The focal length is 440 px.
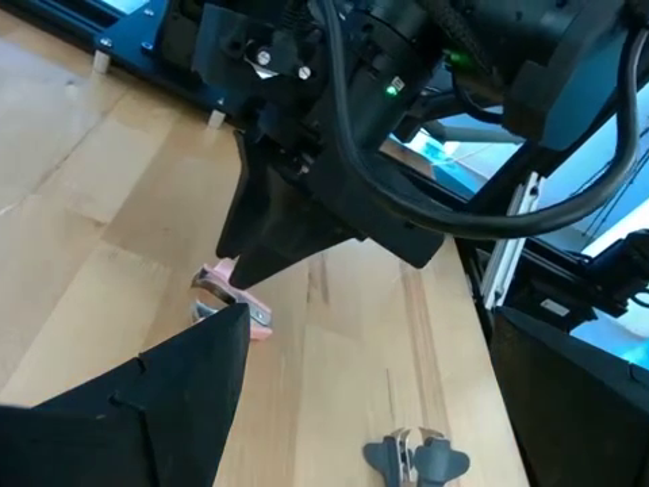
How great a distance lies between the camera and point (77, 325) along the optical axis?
8.77 inches

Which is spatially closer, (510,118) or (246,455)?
(510,118)

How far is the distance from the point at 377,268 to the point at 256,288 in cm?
13.2

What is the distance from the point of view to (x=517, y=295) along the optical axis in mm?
563

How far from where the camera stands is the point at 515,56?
173mm

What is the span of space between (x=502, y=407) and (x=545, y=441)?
30.1 cm

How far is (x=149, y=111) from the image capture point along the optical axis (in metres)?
0.38

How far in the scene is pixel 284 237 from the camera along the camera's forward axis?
22.6 cm

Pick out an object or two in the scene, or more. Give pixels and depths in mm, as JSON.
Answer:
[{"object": "remover", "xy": [226, 290], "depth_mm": 262}]

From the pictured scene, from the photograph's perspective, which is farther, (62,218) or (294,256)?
(62,218)

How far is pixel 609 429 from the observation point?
6.6 cm

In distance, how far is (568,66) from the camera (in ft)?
0.51

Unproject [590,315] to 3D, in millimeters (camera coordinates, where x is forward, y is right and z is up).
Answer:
(594, 365, -99)

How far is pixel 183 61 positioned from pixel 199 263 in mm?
211

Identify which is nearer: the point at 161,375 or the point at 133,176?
the point at 161,375

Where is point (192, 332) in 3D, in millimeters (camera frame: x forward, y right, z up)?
(87, -26, -18)

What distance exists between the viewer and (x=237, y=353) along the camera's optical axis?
3.72 inches

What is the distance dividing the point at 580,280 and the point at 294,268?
441 millimetres
